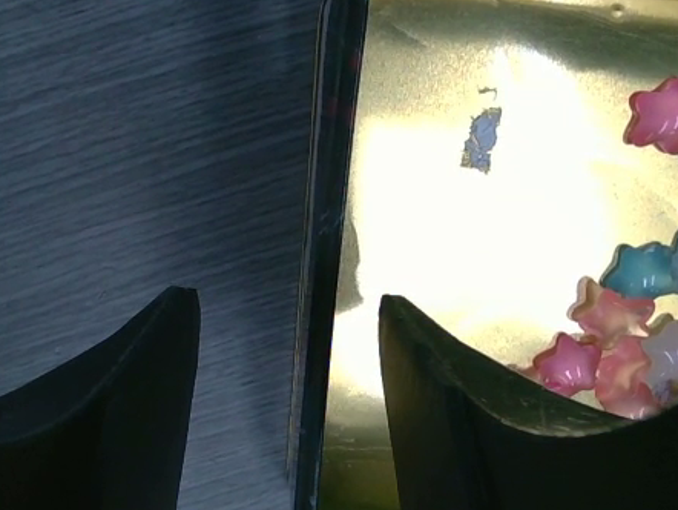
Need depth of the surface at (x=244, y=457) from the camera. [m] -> The camera is 0.197 meters from the surface at (x=244, y=457).
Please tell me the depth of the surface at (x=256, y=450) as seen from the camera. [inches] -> Depth: 7.7 inches.
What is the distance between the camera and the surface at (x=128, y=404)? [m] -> 0.087 meters or so.
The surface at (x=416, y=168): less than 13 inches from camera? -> Yes
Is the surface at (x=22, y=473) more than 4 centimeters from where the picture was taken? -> Yes
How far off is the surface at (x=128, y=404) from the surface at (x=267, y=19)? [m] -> ~0.112 meters
